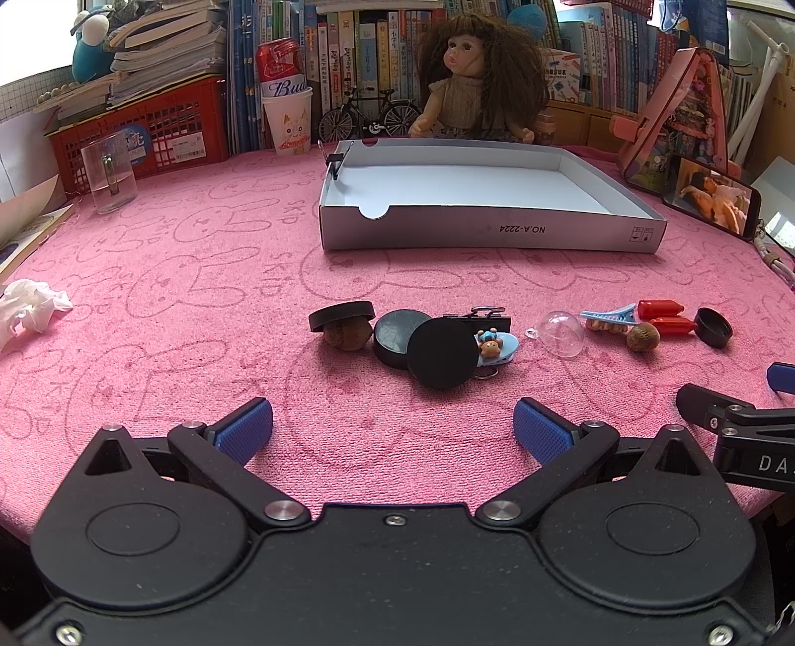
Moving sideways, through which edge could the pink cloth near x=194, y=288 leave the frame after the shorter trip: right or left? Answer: left
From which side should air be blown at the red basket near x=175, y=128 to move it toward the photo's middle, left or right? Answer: left
